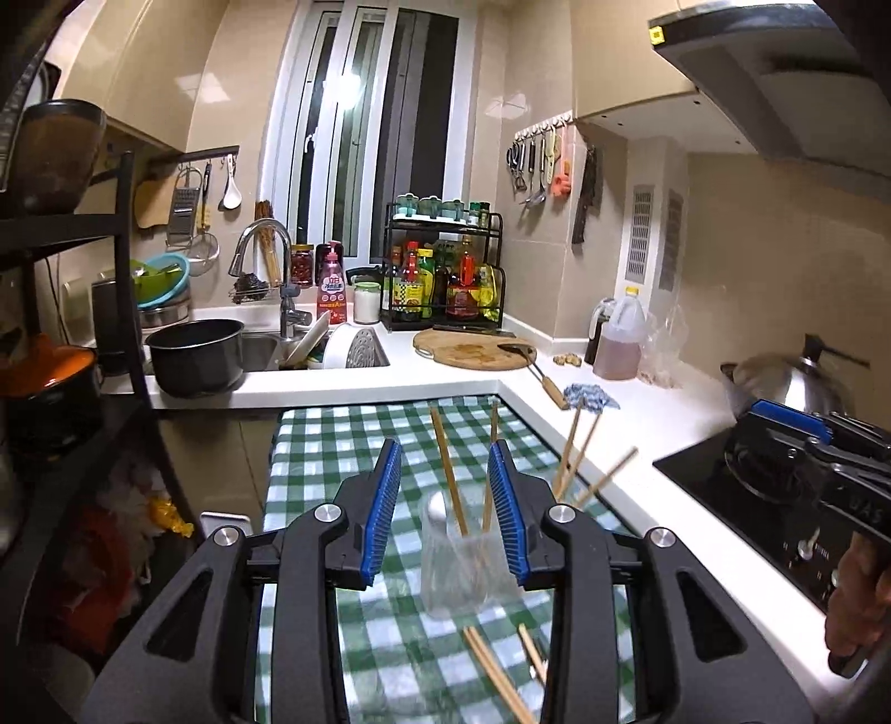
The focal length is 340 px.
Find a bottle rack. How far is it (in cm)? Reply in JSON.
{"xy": [422, 227], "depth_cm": 107.8}
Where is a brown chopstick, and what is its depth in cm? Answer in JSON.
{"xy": [484, 654], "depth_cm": 24.0}
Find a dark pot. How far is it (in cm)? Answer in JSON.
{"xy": [196, 358], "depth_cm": 49.6}
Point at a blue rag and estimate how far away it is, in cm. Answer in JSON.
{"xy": [592, 395], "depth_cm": 66.3}
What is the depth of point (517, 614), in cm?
29.1
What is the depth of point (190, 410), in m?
0.577
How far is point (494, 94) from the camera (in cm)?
105.2
